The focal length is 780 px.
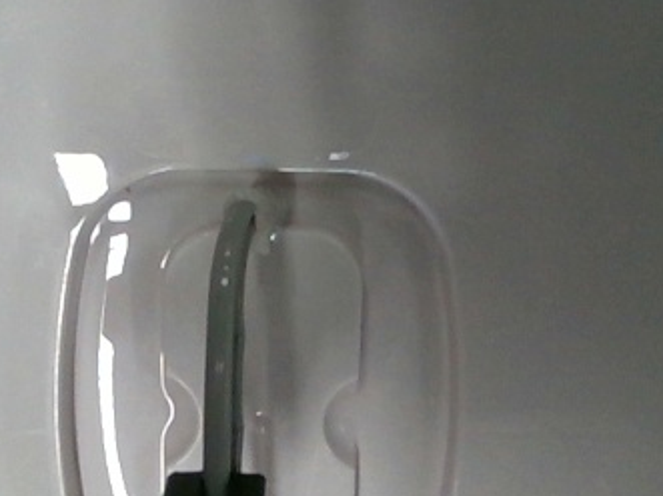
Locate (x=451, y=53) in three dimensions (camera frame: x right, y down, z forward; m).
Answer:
(0.028, -0.045, 0.182)

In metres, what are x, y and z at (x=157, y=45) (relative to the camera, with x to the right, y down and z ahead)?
(-0.041, -0.047, 0.176)

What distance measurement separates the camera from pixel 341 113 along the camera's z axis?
7.17 inches

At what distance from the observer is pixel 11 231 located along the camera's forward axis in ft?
0.60

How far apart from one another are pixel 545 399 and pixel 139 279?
10.5cm

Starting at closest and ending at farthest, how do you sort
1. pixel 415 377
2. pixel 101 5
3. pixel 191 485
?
pixel 191 485 < pixel 101 5 < pixel 415 377

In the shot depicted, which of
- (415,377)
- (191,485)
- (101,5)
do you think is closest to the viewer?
(191,485)

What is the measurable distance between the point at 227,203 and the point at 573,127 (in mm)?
84

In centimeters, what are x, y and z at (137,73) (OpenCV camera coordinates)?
(-4.6, -4.1, 17.7)

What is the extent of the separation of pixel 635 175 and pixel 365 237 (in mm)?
66

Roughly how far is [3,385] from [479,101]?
0.443 ft

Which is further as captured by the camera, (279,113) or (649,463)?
(649,463)

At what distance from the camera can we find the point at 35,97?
6.96 inches

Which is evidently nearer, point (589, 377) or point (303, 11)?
point (303, 11)

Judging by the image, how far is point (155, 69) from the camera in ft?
0.58

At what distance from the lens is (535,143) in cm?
18.7

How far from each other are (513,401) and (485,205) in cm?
5.0

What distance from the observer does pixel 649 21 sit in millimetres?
185

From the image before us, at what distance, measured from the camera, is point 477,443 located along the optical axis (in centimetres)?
19.9

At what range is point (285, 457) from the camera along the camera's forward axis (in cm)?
19.5

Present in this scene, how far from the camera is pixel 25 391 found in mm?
188
